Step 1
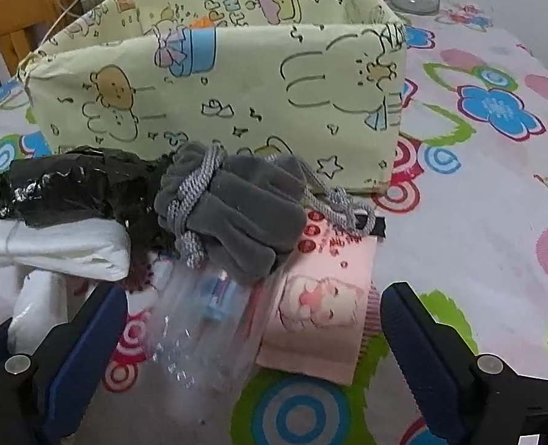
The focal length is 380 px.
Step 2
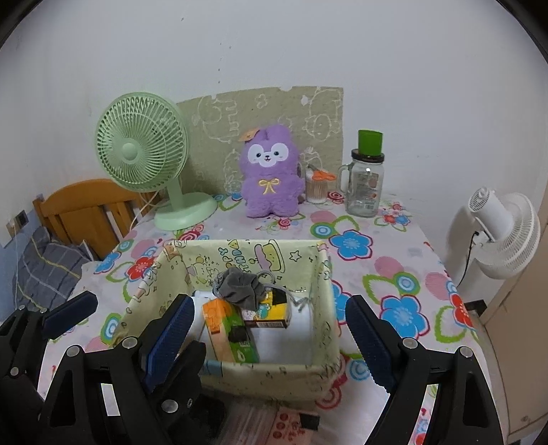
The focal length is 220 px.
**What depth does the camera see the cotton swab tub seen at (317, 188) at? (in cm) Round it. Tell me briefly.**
Around 51 cm.

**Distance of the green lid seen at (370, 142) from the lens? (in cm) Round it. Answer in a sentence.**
It's about 38 cm away.

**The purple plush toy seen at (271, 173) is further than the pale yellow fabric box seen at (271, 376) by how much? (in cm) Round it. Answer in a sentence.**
My estimate is 34 cm.

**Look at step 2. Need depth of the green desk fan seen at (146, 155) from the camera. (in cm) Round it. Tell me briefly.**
Maybe 34 cm.

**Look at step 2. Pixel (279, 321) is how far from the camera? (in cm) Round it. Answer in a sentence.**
Pixel (279, 321) sits about 23 cm away.

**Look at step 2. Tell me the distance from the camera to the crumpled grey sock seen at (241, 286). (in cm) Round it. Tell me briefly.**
22 cm.

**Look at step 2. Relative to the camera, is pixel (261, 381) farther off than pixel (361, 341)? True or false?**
true

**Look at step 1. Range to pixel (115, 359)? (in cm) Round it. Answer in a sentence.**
It's about 15 cm away.

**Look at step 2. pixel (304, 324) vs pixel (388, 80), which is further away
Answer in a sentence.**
That would be pixel (388, 80).

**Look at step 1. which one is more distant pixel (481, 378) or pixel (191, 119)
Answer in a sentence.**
Pixel (191, 119) is more distant.

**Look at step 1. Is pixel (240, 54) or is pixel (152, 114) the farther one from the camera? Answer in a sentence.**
Pixel (152, 114) is farther.

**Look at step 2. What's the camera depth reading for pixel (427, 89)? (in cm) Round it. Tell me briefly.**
Estimated at 40 cm.

